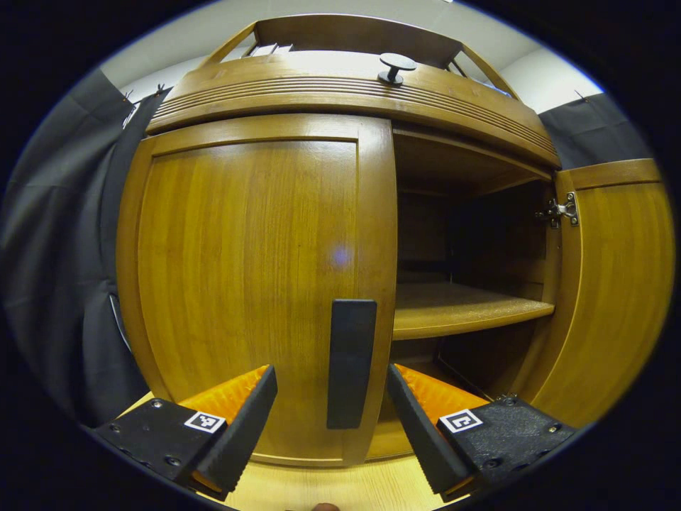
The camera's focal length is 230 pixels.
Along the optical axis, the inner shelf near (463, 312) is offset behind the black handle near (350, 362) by 105 mm.
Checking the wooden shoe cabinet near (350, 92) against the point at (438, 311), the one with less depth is the wooden shoe cabinet near (350, 92).
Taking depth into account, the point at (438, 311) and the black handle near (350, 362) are 172 mm apart.
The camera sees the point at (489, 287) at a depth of 388 mm.
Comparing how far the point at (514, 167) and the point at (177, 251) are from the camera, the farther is the point at (514, 167).
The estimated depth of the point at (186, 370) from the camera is 162 mm.
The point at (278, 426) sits 175 mm from the camera.
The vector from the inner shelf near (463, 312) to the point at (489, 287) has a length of 203 mm.
